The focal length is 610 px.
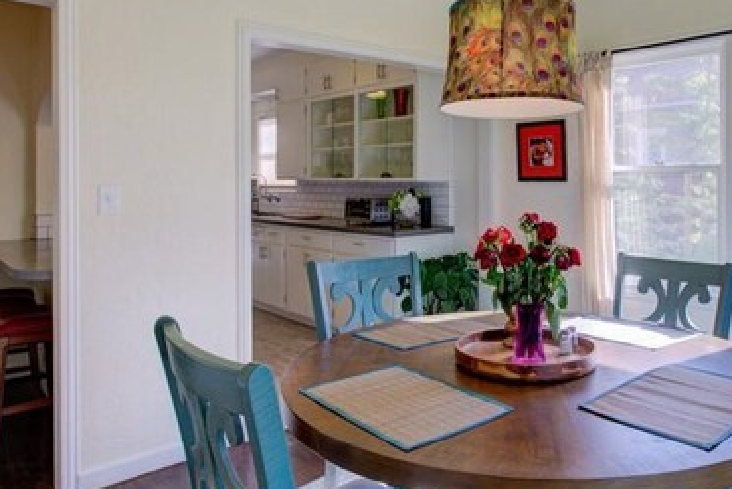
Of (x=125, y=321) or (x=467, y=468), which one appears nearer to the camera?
(x=467, y=468)

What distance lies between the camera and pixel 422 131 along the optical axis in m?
4.59

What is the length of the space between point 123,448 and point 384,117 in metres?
3.06

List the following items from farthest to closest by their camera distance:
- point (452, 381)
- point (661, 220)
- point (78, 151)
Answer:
1. point (661, 220)
2. point (78, 151)
3. point (452, 381)

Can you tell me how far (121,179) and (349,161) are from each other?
2800 millimetres

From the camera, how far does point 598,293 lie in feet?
11.0

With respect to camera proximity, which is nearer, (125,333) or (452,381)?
(452,381)

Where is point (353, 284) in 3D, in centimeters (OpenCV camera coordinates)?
(-4, 14, 240)

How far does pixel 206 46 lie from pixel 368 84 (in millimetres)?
2256

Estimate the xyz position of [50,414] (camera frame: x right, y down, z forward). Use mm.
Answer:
(-1666, 891, 3716)

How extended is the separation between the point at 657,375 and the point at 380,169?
3.78 meters

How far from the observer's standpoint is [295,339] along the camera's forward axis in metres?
5.02

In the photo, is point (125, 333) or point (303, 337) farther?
point (303, 337)

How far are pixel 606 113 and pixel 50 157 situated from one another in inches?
142

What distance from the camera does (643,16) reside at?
315 centimetres

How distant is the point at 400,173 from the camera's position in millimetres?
4892

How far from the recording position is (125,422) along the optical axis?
9.51 feet

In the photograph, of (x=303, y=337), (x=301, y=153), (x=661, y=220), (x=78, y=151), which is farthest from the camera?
(x=301, y=153)

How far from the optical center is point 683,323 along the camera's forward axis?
218 centimetres

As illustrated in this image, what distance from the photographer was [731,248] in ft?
9.50

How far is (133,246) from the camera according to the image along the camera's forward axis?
9.29 ft

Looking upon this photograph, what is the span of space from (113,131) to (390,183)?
2885 mm

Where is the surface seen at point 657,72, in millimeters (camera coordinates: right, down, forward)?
(1645, -968, 3165)
